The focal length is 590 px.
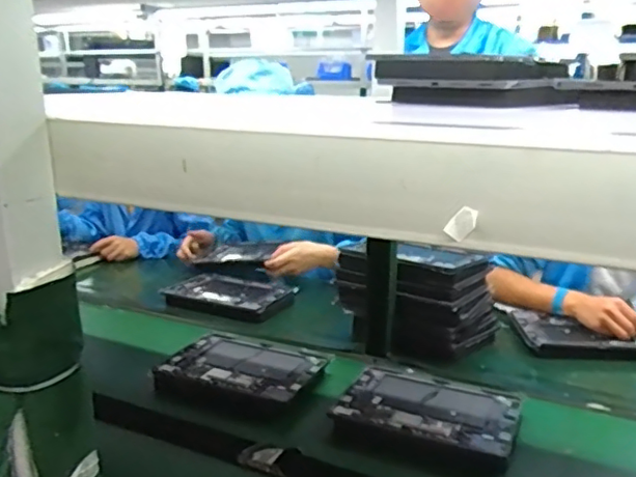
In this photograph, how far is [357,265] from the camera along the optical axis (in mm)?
1129

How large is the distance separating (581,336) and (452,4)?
0.880 metres

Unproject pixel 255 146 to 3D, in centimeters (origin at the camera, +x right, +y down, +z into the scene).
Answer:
(-3.3, -4.8, 31.1)

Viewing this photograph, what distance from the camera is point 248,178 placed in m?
0.317

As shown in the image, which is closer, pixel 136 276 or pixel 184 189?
pixel 184 189

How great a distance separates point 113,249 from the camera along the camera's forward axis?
1625mm

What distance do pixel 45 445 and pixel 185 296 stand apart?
36.84 inches

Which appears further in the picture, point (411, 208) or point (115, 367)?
point (115, 367)

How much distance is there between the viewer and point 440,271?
103.6cm

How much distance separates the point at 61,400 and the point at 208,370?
0.595 meters

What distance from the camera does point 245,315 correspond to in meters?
1.234

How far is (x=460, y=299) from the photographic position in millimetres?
1023

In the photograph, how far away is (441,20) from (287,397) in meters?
1.060

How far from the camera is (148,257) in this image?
5.448 feet

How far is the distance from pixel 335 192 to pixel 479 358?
873 millimetres

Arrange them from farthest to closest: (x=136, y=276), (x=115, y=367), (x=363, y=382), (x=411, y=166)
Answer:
(x=136, y=276), (x=115, y=367), (x=363, y=382), (x=411, y=166)

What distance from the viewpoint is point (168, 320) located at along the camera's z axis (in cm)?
125.0

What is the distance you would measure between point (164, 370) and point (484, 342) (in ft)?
1.951

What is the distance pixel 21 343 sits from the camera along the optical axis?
0.368m

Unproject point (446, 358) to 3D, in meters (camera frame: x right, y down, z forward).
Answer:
(0.229, 0.213, 1.047)

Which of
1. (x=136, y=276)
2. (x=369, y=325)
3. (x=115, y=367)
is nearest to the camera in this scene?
(x=369, y=325)

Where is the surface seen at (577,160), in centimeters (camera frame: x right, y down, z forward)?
(10.6, -3.2, 24.0)

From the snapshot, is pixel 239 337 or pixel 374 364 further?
pixel 239 337
